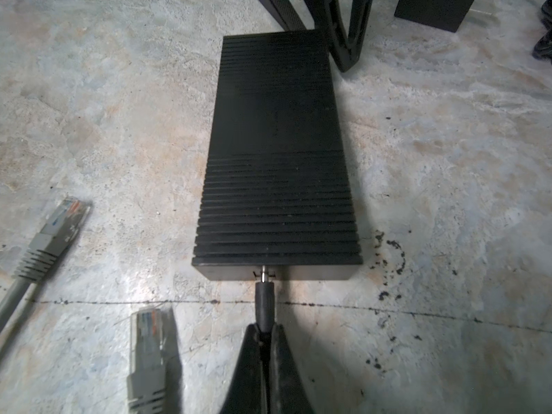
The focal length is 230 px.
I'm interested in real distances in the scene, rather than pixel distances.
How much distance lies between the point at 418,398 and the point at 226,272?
0.286 feet

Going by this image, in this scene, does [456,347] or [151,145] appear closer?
[456,347]

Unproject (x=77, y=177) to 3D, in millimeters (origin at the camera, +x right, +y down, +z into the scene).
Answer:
(-126, -17, 141)

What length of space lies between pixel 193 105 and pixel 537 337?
21.4 centimetres

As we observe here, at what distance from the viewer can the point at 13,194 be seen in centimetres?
13.8

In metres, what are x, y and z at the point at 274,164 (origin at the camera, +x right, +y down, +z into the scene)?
(-0.001, -0.020, 0.113)

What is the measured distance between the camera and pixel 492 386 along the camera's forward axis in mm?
95

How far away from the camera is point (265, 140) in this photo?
0.119 meters

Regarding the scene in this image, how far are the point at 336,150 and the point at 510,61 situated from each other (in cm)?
16.1

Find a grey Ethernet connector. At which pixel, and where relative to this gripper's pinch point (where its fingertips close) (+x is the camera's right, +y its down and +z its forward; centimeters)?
(66, 218), offset (-10.9, -4.3, 2.7)

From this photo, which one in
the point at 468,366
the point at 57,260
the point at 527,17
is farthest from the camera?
the point at 527,17

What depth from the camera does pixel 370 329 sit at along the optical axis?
4.07 inches

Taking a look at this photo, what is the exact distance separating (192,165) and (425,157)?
0.138m

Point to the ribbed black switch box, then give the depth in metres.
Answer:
[277,150], 0.117 metres

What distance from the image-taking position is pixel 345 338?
0.102m

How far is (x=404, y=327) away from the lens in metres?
0.104

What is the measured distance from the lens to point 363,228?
0.122 m

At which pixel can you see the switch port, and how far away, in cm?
(256, 275), 10.3 cm

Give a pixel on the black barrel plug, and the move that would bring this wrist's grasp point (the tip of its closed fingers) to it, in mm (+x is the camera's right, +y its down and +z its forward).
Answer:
(264, 297), offset (1, -15, -2)

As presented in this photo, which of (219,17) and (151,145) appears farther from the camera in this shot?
(219,17)

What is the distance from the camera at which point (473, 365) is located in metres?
0.098
